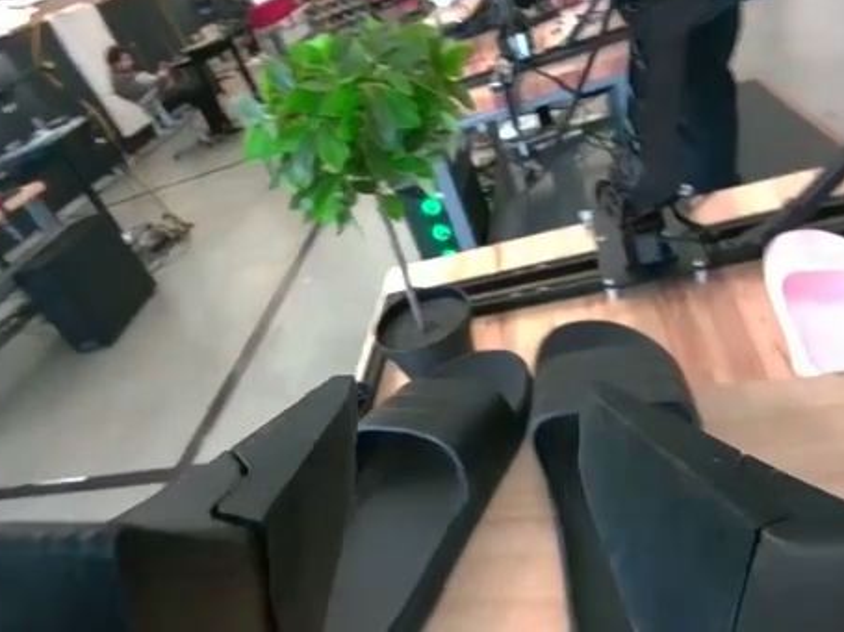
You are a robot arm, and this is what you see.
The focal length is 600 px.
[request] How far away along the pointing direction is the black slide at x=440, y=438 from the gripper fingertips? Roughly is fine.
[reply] About 22 cm, forward only.
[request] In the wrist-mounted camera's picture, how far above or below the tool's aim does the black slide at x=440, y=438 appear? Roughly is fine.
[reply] You need 15 cm down.
